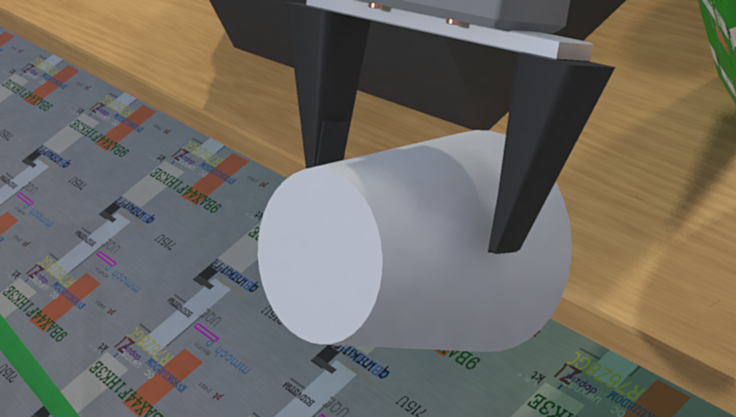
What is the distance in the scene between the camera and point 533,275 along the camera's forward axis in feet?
1.519

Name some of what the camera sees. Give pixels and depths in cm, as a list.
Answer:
- cup (410, 251): 42.7 cm

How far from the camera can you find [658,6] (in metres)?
0.836

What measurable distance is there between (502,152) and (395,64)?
1.186ft

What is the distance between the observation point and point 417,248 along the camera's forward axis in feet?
1.408

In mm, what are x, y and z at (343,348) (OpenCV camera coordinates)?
(-33, 186, 1833)

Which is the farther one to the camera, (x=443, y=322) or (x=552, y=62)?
(x=443, y=322)

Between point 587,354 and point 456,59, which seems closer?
point 456,59

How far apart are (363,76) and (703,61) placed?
0.213 m

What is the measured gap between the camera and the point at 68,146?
8.217ft

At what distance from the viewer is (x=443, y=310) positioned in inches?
17.49

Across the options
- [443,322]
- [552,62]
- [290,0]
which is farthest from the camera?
[290,0]

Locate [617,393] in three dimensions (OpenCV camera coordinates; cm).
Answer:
(29.0, 21.5, 160.2)

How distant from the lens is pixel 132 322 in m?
2.046

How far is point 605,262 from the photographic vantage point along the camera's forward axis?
69.1cm

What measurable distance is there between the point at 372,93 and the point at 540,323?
41.8 centimetres

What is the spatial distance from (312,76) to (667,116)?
33.0 centimetres

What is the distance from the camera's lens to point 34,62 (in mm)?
2810
